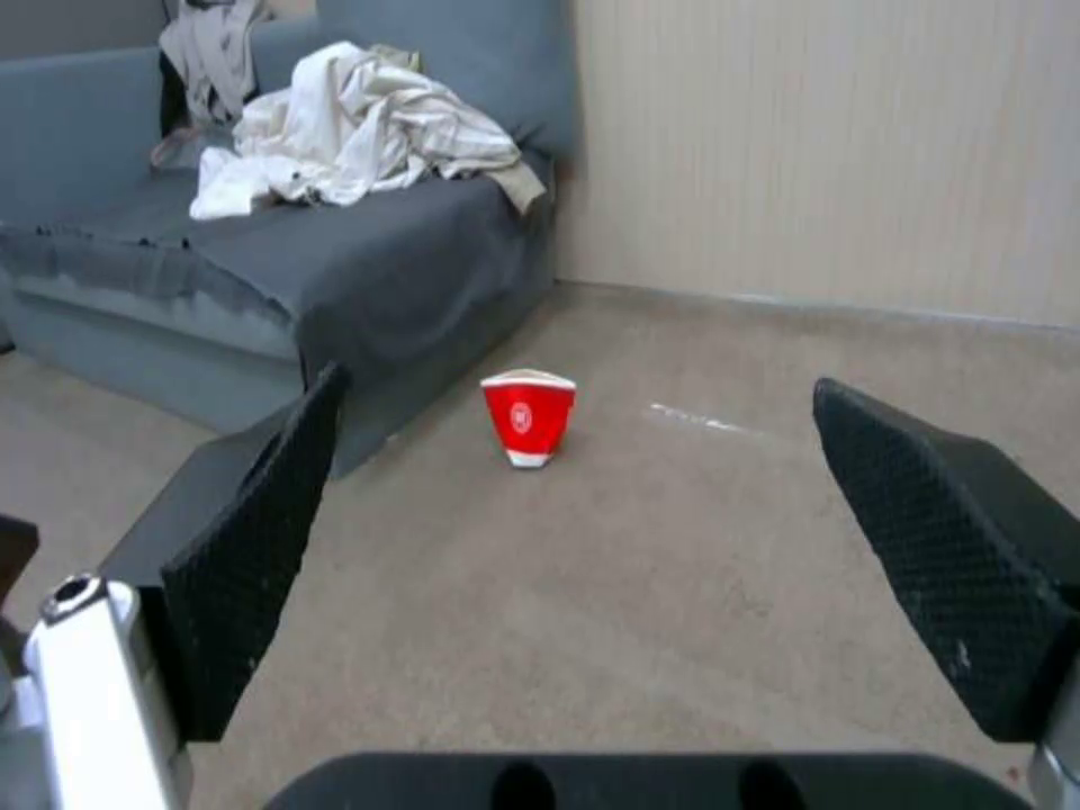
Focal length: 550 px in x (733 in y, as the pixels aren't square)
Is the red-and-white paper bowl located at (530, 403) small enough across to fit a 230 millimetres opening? Yes
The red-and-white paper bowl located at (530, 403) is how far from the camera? 84.2 centimetres
